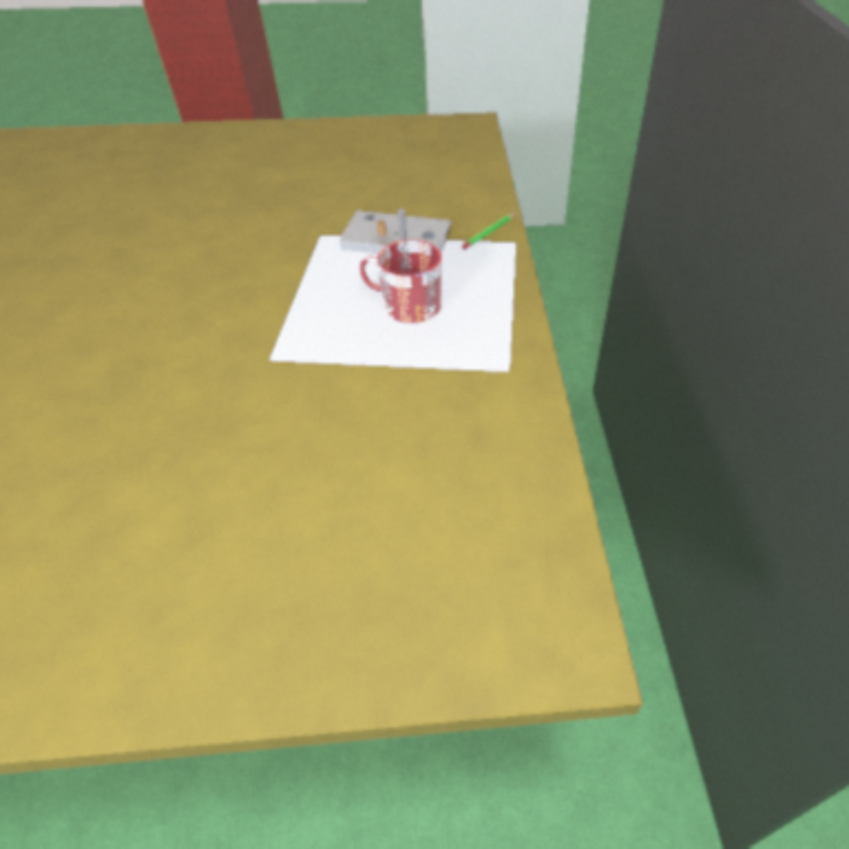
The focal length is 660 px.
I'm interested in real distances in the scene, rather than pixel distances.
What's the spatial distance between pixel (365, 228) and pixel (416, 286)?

24 centimetres

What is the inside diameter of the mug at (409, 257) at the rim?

8 centimetres

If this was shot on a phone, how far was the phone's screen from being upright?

48°

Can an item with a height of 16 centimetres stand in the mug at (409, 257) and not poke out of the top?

No

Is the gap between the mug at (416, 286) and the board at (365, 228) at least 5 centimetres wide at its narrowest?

Yes

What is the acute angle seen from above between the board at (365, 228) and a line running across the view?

14°

